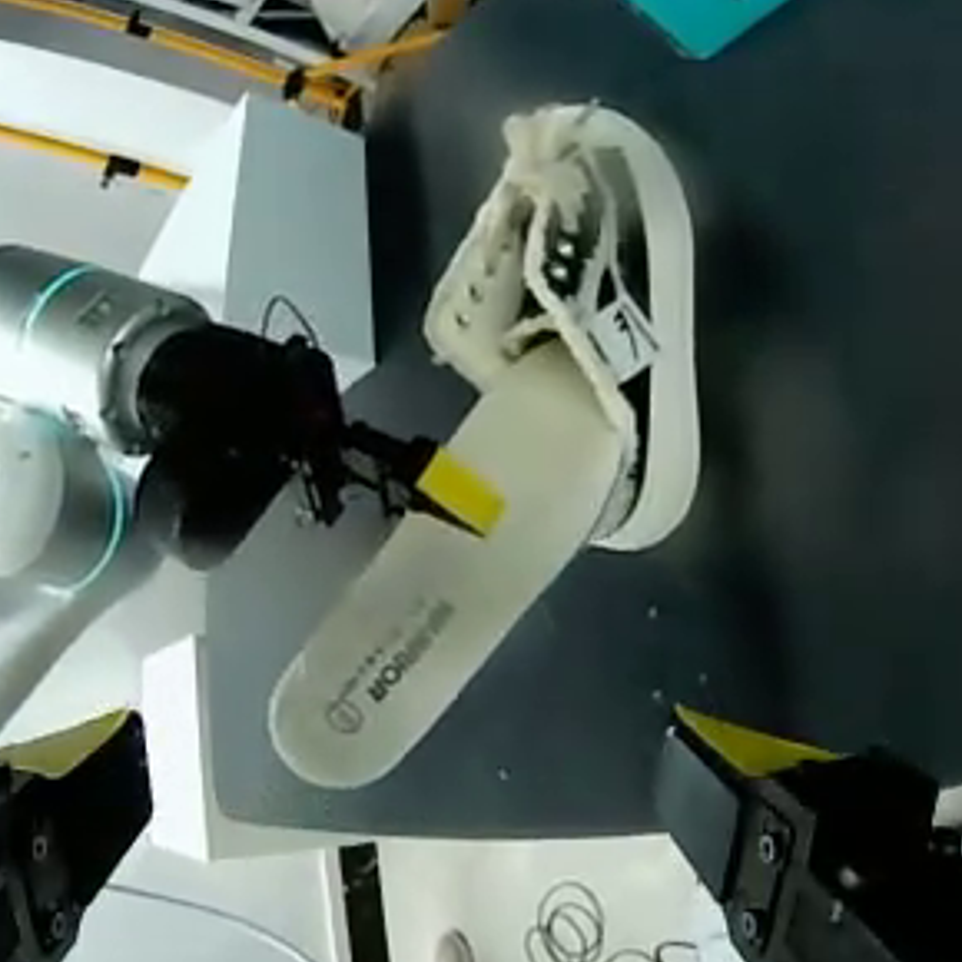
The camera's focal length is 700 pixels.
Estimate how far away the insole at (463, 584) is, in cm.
30.7
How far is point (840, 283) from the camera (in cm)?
26.8
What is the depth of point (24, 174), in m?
1.671
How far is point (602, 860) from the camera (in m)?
1.152
